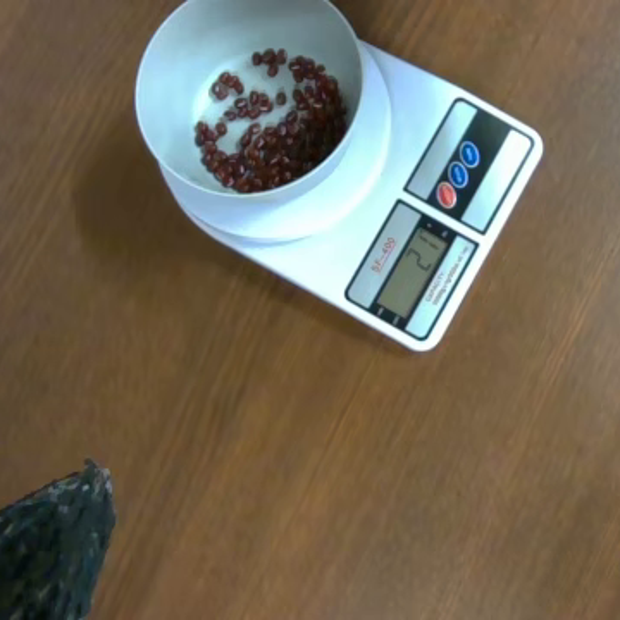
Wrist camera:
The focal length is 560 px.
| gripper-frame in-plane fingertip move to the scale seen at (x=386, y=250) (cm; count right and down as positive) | [+0.3, +4.2] |
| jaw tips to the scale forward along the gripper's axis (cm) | 24.5 |
